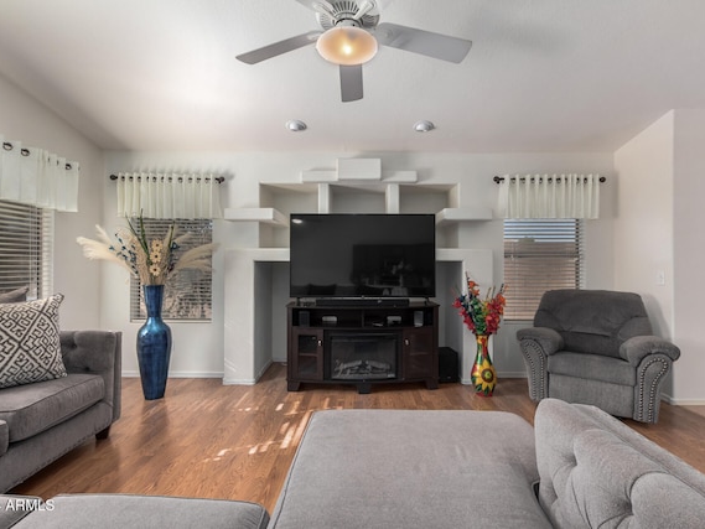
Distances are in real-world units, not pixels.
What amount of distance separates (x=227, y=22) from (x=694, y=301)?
393 centimetres

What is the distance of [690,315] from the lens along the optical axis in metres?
2.89

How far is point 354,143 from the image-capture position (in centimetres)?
359

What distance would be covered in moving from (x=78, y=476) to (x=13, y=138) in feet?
7.93

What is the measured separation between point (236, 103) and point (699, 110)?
147 inches

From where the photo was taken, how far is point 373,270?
3.51 metres

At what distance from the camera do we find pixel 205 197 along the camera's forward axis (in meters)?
3.73

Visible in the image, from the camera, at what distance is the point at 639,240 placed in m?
3.32

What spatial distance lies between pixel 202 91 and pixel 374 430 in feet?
8.61

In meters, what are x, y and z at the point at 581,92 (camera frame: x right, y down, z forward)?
(1.69, -1.27, 2.63)

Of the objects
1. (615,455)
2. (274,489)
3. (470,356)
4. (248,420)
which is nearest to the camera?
(615,455)

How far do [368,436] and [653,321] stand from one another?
3.17 meters

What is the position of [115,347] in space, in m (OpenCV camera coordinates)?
(-1.51, 0.53, 2.38)

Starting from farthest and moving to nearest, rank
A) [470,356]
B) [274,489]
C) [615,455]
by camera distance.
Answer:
[470,356], [274,489], [615,455]

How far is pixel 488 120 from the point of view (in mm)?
3094

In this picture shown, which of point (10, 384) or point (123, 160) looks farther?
point (123, 160)

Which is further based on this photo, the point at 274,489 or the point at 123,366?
the point at 123,366

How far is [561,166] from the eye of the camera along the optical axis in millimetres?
3759

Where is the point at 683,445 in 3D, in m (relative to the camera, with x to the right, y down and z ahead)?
(2.09, 1.14, 2.25)

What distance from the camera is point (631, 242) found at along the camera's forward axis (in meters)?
3.45

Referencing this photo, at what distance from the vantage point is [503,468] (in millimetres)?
1038

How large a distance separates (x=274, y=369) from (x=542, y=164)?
3.59 meters

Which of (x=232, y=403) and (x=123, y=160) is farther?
(x=123, y=160)
